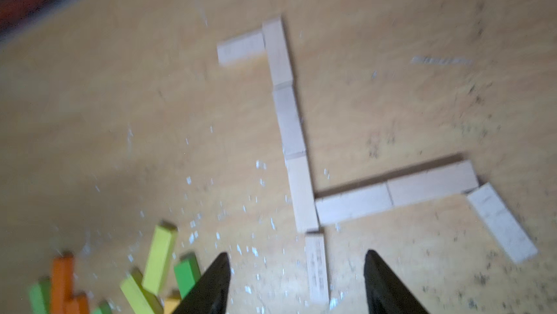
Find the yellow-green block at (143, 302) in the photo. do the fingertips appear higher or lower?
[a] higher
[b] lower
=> [a] higher
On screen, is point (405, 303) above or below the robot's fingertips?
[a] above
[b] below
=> [b] below
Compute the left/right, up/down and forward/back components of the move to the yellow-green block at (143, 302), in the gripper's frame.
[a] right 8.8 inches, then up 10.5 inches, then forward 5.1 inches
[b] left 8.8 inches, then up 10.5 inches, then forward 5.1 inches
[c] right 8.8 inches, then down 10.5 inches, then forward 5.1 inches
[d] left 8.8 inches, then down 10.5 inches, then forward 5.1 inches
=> [d] left 8.8 inches, then down 10.5 inches, then forward 5.1 inches
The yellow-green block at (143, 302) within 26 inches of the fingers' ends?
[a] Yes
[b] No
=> [a] Yes
